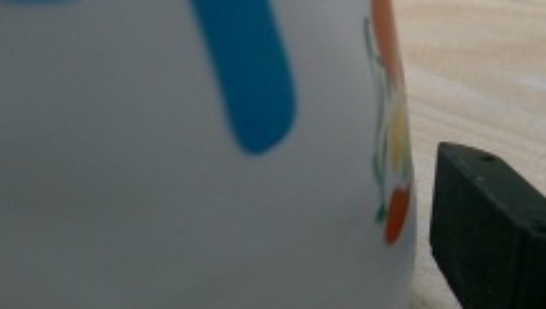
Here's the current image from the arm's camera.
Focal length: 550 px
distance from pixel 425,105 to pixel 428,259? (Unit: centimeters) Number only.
4.7

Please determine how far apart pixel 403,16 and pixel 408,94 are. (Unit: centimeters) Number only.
3.4

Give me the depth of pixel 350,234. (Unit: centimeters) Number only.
6.8

